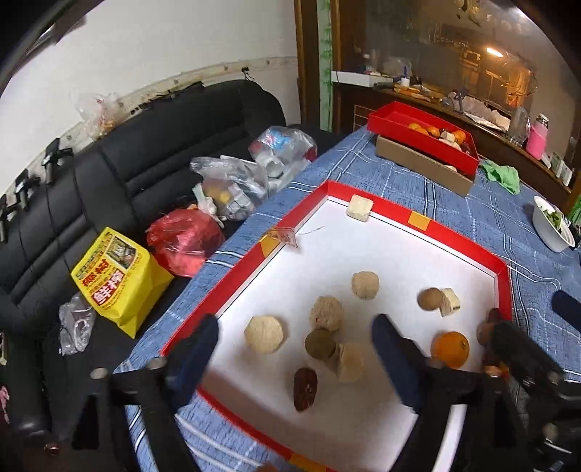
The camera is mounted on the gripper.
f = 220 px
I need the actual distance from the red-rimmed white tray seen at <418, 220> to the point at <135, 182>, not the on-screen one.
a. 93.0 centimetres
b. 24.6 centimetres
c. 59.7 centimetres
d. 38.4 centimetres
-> a.
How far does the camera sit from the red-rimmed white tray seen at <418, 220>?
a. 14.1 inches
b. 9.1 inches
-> b.
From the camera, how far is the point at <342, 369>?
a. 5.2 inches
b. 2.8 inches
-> a.
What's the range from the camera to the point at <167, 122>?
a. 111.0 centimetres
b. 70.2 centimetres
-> b.
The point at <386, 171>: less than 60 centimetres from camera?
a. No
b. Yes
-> b.
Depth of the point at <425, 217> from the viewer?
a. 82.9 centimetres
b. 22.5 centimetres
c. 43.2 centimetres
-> b.
